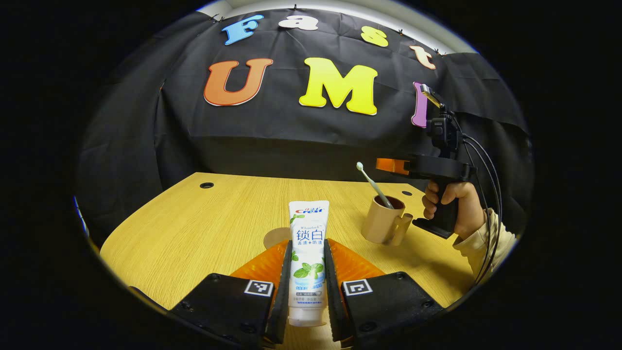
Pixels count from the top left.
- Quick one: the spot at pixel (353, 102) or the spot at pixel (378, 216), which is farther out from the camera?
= spot at pixel (353, 102)
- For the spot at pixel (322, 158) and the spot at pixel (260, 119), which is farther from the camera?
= spot at pixel (322, 158)
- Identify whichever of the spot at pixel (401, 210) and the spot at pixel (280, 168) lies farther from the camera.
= spot at pixel (280, 168)
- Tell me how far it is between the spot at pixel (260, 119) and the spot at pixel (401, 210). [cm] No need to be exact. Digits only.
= 56
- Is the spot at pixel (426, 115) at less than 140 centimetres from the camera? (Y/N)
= Y
